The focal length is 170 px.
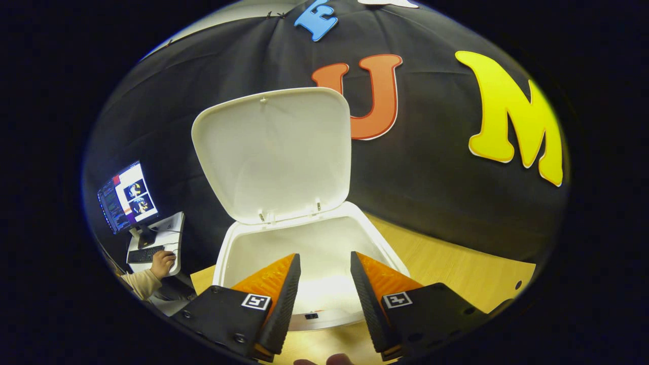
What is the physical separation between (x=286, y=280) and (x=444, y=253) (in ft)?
1.75

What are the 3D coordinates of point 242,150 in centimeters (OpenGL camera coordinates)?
(-10.0, 5.0, -17.1)

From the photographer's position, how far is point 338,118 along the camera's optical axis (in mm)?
187

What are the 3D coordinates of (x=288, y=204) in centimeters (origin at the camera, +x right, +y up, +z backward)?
(-5.6, -2.8, -24.0)

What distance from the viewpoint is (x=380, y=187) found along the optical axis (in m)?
0.48

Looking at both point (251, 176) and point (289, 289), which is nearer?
point (289, 289)

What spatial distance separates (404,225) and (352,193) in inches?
9.25

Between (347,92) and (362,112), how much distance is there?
9.4cm

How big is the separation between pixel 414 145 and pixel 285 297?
42.3cm

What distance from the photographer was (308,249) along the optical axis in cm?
28.8

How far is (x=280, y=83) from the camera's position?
53.7cm

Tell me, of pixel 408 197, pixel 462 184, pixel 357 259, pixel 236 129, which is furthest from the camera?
pixel 408 197

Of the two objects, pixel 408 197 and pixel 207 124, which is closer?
pixel 207 124

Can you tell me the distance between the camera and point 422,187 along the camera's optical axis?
1.298 feet

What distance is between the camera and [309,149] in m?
0.20

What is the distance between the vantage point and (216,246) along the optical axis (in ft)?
2.87

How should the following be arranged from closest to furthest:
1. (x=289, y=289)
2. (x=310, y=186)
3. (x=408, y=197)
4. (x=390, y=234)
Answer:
(x=289, y=289) < (x=310, y=186) < (x=408, y=197) < (x=390, y=234)

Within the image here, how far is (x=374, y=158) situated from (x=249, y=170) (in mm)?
355

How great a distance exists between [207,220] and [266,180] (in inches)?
37.59

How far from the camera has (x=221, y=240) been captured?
899mm

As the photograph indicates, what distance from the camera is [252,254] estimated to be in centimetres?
24.2

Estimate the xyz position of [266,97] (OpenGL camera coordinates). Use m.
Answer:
(-0.065, 0.114, -0.145)

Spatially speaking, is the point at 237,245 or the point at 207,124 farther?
the point at 237,245
